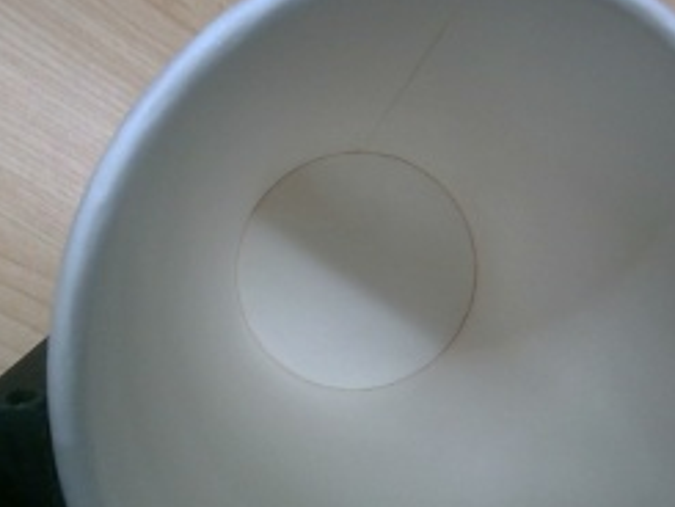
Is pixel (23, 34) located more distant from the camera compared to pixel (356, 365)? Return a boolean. True
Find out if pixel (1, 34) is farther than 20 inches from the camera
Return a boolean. False
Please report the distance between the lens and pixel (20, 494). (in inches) Around 2.6 inches
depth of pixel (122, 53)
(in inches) Around 8.3 inches
